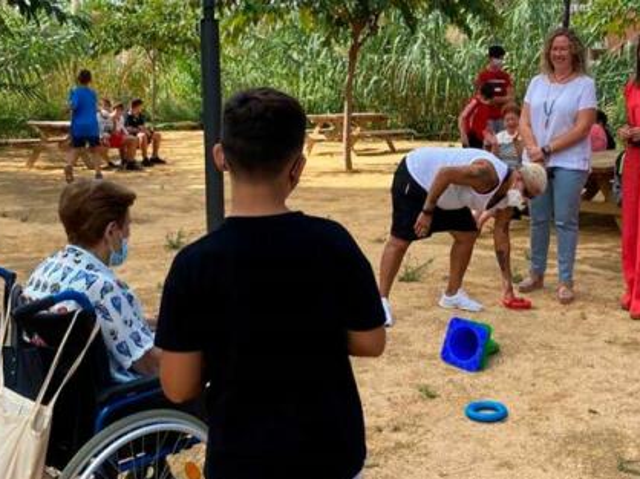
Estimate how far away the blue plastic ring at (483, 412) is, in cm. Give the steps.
Edges: (463, 411), (509, 411)
Physical span ≈ 19.0 cm
Span in pixels = 509 - 463 = 46 px
Focal length ≈ 930 px
Distance = focal length × physical span / span in pixels = 930 × 19.0 / 46 = 384.1 cm
